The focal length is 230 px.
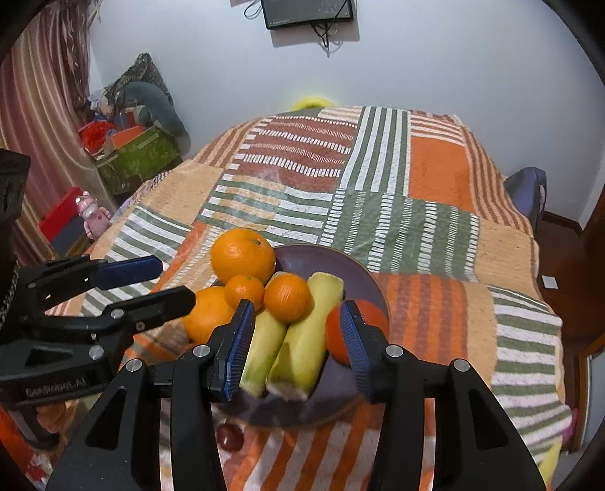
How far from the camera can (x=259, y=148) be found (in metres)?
0.383

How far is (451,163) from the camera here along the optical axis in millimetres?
314

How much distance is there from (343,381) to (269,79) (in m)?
1.260

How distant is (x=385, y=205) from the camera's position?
0.982 ft

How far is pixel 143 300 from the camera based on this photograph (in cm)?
9.7

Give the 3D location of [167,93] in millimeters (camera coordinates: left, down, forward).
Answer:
(801, -984, 1056)

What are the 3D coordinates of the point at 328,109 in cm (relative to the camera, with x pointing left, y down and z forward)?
(-7.0, -30.3, 43.5)

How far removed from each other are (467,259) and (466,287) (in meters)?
0.073

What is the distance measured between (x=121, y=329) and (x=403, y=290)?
0.762ft

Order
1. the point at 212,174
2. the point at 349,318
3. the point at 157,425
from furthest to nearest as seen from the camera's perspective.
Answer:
1. the point at 212,174
2. the point at 349,318
3. the point at 157,425

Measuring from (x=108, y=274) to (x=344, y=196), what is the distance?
0.302 meters

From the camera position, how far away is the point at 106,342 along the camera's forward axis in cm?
6.8

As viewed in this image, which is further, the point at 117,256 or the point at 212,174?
the point at 212,174

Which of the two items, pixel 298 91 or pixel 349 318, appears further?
pixel 298 91

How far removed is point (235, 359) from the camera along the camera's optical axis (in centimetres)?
7.6

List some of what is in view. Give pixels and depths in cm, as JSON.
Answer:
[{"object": "small dark red grape", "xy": [230, 434], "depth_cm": 13.6}, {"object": "dark purple plate", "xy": [324, 260], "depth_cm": 24.2}]

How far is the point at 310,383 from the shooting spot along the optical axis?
0.152 m

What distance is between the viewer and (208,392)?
2.35 inches
